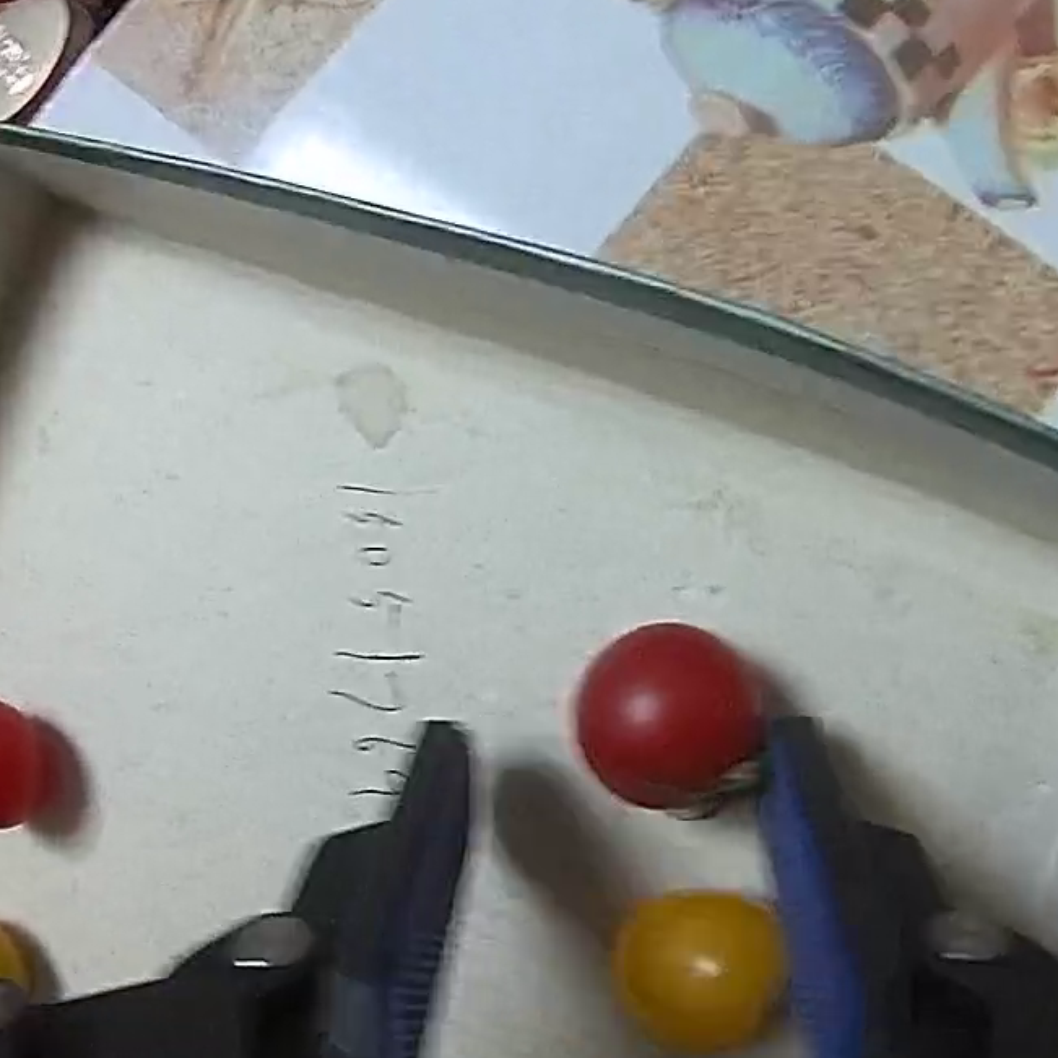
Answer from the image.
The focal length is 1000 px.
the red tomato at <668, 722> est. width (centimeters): 2.2
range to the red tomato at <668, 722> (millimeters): 112
